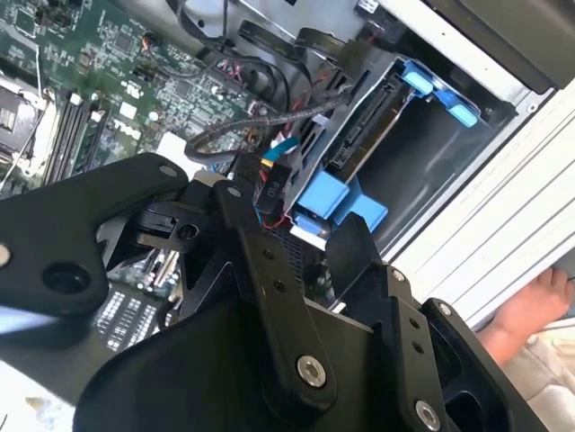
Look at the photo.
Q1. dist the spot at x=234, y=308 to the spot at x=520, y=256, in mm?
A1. About 464 millimeters.

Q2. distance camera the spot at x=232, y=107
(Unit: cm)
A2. About 32.4 centimeters.

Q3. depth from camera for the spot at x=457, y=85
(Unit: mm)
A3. About 187 millimeters.

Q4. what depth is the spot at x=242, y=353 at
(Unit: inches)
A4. About 2.8 inches.

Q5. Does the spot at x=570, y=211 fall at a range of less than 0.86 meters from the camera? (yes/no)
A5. Yes.

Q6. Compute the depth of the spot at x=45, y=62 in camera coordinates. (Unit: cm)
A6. About 30.7 centimeters.

